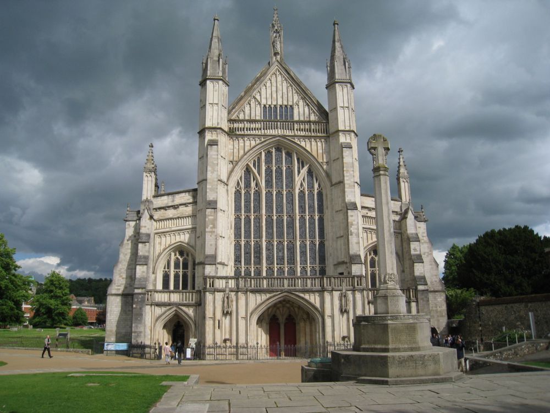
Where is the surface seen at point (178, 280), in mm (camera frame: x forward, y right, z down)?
(30453, -6721, 5151)

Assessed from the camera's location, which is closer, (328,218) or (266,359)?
(266,359)

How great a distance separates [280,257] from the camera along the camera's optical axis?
3014 centimetres

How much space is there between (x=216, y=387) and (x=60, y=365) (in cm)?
1369

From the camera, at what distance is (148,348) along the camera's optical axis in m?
26.5

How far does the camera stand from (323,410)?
291 inches

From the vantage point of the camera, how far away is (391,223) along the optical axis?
545 inches

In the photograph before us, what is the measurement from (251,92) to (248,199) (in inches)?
330

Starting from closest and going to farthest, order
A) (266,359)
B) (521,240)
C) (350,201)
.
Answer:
(266,359) < (350,201) < (521,240)

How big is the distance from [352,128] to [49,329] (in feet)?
151

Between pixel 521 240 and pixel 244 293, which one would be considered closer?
pixel 244 293

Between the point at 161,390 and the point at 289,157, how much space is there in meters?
23.5

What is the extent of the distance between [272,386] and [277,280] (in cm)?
1603

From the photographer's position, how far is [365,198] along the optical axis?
105ft

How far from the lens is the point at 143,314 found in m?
26.7

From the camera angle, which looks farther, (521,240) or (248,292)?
(521,240)

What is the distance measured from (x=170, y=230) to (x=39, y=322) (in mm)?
40355

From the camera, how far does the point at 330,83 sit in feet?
106

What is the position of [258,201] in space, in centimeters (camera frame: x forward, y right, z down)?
(3112, -119, -33)

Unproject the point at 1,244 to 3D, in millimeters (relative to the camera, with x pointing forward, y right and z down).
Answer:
(39062, -24389, 3365)

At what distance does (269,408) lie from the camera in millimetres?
7754

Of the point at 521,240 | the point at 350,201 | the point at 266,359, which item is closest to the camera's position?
the point at 266,359

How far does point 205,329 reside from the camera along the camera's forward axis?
25.1 metres
